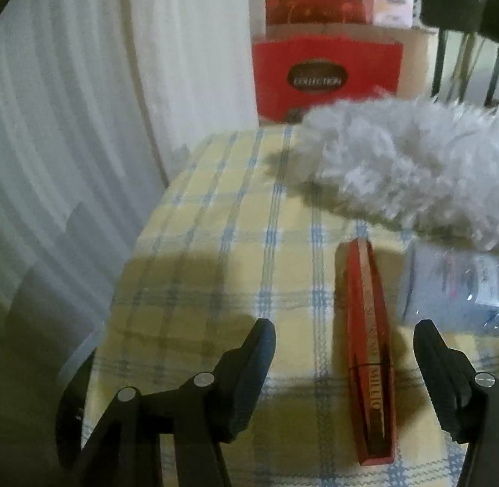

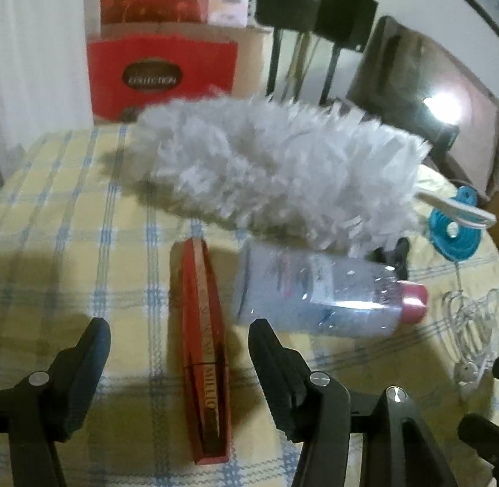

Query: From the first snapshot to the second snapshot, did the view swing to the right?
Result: yes
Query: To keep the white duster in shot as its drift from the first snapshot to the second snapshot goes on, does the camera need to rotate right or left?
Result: left
